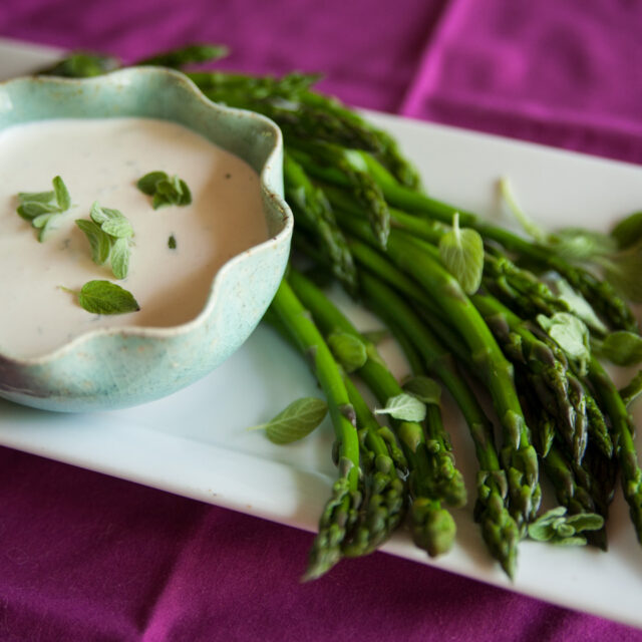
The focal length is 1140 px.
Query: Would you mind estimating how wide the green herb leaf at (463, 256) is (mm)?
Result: 12 millimetres
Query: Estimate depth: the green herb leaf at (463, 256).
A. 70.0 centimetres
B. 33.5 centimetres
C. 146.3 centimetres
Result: B
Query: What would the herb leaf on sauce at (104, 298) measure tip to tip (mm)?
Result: 21 millimetres
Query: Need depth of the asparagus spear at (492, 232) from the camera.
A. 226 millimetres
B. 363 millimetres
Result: B
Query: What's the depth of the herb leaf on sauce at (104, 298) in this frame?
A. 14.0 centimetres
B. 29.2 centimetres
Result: B
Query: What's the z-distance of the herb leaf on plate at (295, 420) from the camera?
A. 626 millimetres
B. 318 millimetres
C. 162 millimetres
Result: B
